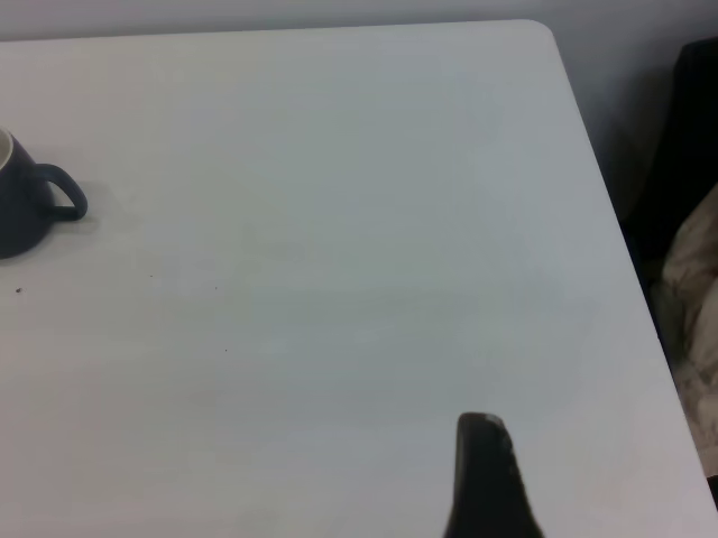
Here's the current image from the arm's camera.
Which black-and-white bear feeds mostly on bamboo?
The giant panda feeds mostly on bamboo.
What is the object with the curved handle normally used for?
Holding drinks
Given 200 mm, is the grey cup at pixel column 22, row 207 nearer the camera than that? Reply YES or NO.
NO
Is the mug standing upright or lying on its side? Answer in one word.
Upright
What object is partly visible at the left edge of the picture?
A dark mug
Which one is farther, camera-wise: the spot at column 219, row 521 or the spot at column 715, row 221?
spot at column 715, row 221
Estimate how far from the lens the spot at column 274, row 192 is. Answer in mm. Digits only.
626
